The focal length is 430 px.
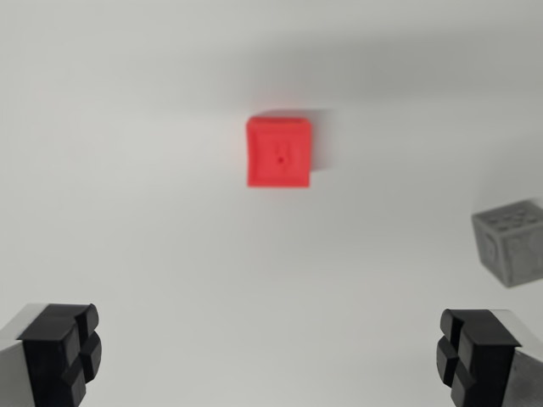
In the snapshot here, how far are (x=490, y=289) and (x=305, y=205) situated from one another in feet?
0.699

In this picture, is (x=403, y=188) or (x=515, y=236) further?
(x=403, y=188)

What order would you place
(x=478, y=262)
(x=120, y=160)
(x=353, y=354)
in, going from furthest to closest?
(x=353, y=354)
(x=478, y=262)
(x=120, y=160)

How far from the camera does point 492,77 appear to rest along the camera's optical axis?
1.267 ft

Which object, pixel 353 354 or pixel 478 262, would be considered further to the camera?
pixel 353 354

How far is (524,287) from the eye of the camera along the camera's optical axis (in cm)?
44.6

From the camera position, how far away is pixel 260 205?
423 millimetres

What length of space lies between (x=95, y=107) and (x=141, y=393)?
0.317m

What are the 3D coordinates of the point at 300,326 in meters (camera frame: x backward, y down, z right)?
(-0.462, 0.131, 0.025)

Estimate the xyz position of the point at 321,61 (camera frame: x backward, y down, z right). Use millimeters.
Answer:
(-384, -128, 40)

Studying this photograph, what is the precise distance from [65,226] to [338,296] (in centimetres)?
28.5

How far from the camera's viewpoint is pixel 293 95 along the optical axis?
15.45 inches

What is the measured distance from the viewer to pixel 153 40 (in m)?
0.380

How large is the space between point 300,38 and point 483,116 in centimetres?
18.1

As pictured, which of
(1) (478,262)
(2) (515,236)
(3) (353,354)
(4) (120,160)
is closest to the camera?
(2) (515,236)

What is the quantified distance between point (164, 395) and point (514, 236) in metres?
0.399

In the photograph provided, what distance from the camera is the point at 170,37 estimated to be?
0.380 metres

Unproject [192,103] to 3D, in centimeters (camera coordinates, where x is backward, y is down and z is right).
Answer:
(-39.5, -9.4, -7.8)

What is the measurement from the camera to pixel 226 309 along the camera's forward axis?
0.457 m

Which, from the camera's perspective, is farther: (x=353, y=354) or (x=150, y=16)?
(x=353, y=354)

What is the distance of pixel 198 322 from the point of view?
0.461 meters

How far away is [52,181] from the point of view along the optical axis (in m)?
0.418

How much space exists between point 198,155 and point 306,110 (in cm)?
11.1
